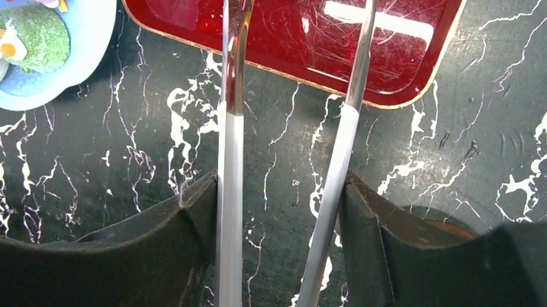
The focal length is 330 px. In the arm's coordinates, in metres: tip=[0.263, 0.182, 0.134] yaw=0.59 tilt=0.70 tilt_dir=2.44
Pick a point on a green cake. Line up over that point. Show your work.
Green cake: pixel (42, 33)
Spot straight below the gripper: (321, 129)
Error right in the picture ~ -0.224 m
Error up in the picture ~ 0.078 m
Picture right, in the arm's axes = (cos(yaw), sin(yaw)) = (cos(0.59), sin(0.59)) = (0.831, 0.556)
Picture up, in the arm's axes = (-sin(yaw), cos(yaw)) = (-0.556, 0.831)
Move = error right * picture right + error up * picture up = -0.224 * (0.831, 0.556) + 0.078 * (-0.556, 0.831) = (-0.230, -0.060) m
New position = tip + move = (0.263, 0.182) + (-0.230, -0.060) = (0.033, 0.122) m
Distance to move = sqrt((-0.230)**2 + (-0.060)**2) = 0.238 m
Lined up to begin with (within 0.02 m)? 0.238 >= 0.02, so no
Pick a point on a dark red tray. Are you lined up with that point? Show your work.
Dark red tray: pixel (307, 17)
Spot straight below the gripper: (321, 129)
Error right in the picture ~ -0.010 m
Error up in the picture ~ 0.085 m
Picture right, in the arm's axes = (cos(yaw), sin(yaw)) = (cos(0.59), sin(0.59)) = (0.831, 0.556)
Picture up, in the arm's axes = (-sin(yaw), cos(yaw)) = (-0.556, 0.831)
Move = error right * picture right + error up * picture up = -0.010 * (0.831, 0.556) + 0.085 * (-0.556, 0.831) = (-0.056, 0.065) m
New position = tip + move = (0.263, 0.182) + (-0.056, 0.065) = (0.207, 0.247) m
Distance to move = sqrt((-0.056)**2 + 0.065**2) = 0.086 m
Lined up (within 0.02 m)? 0.086 >= 0.02, so no
